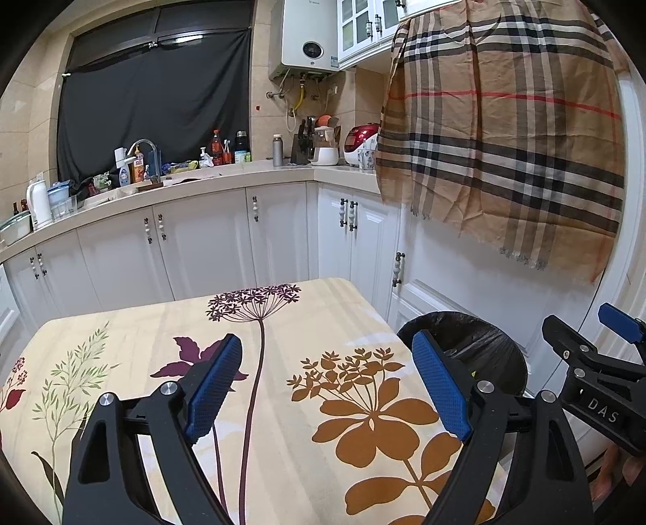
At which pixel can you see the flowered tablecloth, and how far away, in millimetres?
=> (x=162, y=323), 344 mm
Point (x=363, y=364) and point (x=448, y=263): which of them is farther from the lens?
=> Point (x=448, y=263).
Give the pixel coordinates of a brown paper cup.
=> Not in frame.
